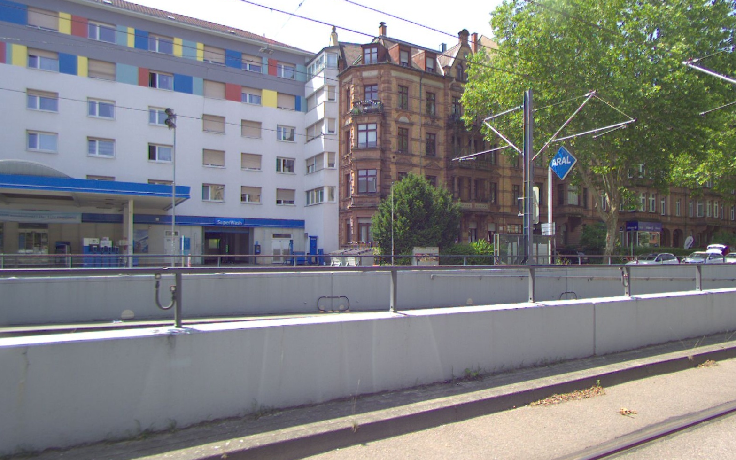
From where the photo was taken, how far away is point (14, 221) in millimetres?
32673

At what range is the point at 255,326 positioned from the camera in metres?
10.9

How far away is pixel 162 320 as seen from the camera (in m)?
10.1

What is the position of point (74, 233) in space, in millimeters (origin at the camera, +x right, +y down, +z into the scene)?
(-21650, 230, 34423)

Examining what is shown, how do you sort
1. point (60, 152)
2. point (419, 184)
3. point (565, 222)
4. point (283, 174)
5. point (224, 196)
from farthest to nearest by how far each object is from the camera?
point (565, 222), point (283, 174), point (224, 196), point (60, 152), point (419, 184)

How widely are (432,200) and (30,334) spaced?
2671 cm

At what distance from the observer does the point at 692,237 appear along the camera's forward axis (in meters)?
61.3

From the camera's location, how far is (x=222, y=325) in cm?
1054

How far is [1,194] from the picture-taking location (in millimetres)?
31622

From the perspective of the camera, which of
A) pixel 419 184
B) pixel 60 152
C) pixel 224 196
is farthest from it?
pixel 224 196

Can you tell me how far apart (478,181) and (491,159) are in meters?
3.43

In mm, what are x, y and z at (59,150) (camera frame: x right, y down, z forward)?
(-22349, -5540, 34017)

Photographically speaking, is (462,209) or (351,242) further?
(462,209)

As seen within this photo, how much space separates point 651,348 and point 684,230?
65920mm

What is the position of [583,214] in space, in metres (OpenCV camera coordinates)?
(23.30, -1.55, 49.78)

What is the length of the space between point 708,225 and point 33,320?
7384 cm

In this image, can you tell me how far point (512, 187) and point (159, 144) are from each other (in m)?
31.8

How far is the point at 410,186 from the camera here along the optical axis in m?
31.8

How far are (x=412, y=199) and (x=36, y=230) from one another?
26.8m

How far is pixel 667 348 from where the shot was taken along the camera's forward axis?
6328 mm

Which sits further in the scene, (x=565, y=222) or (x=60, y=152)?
(x=565, y=222)

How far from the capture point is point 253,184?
41312 mm

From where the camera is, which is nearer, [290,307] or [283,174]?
[290,307]
